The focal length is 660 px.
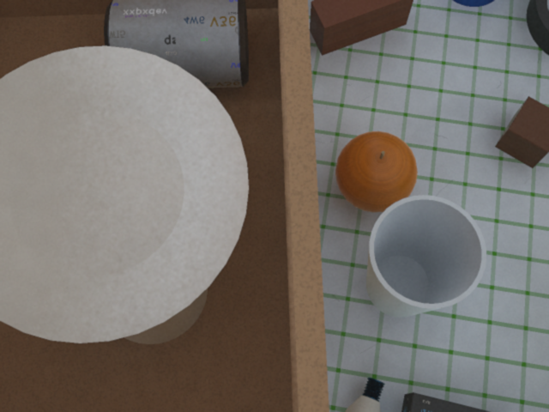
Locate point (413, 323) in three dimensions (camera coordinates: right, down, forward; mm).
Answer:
(108, 91, 511)

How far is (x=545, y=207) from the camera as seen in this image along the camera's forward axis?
1.766 ft

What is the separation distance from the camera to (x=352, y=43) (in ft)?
1.92

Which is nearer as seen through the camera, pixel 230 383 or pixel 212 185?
pixel 212 185

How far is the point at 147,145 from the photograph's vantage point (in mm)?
465

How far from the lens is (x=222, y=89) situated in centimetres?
57.3

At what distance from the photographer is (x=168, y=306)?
0.42 m

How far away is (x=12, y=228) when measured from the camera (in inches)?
17.49

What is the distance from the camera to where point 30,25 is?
1.955ft

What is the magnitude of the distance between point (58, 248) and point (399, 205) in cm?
22.9

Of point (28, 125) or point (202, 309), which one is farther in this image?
point (202, 309)

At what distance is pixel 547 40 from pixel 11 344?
51.0 cm

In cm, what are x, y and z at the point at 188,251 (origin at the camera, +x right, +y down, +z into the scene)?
(-5.8, 3.0, 43.9)

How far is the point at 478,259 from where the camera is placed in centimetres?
41.8

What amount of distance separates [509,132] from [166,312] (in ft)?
1.00

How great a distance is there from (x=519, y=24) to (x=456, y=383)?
1.061 ft

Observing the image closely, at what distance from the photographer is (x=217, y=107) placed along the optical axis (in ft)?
1.51

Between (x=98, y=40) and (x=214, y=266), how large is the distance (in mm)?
273

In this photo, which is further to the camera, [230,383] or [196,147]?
[230,383]

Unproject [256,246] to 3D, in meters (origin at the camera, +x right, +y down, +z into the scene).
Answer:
(-0.015, 0.033, 0.529)

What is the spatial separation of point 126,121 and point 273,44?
178 mm
